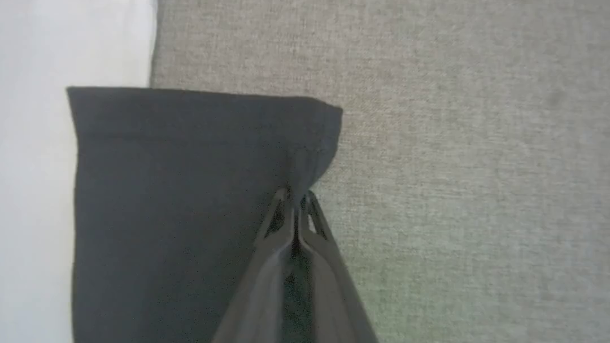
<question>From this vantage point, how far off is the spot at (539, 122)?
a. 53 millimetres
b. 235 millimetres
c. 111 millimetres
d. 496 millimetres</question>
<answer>c. 111 millimetres</answer>
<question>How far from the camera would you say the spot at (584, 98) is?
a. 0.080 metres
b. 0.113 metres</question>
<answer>b. 0.113 metres</answer>
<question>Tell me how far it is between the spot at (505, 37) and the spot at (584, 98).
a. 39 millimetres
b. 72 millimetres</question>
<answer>a. 39 millimetres</answer>
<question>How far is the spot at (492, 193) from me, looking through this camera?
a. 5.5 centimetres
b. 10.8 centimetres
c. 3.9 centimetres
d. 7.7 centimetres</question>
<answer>b. 10.8 centimetres</answer>
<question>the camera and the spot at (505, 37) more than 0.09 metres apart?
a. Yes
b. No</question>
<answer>a. Yes</answer>
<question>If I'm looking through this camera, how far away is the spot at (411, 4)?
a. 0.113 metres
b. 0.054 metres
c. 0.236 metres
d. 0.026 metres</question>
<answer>a. 0.113 metres</answer>
